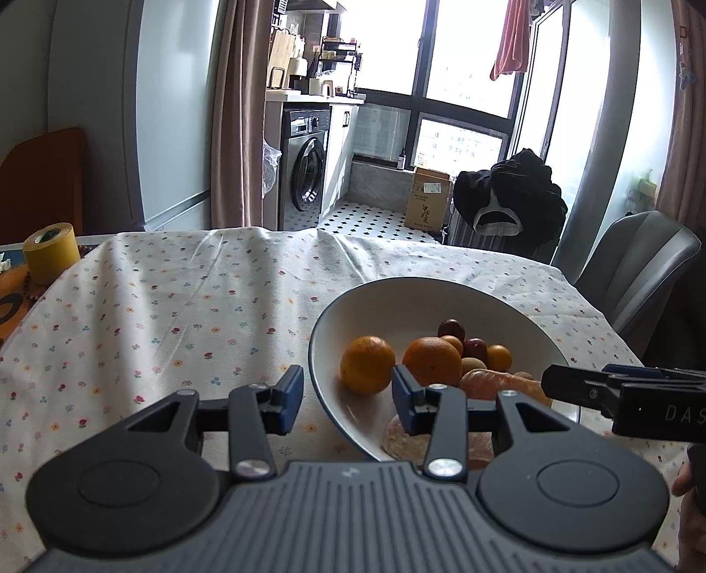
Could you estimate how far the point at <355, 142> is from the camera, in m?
2.623 meters.
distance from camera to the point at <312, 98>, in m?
1.495 meters.
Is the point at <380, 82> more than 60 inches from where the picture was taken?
Yes.
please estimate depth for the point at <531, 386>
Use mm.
200 millimeters.
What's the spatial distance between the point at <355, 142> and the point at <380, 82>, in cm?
58.9 centimeters.
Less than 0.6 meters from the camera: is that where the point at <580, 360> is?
Yes.
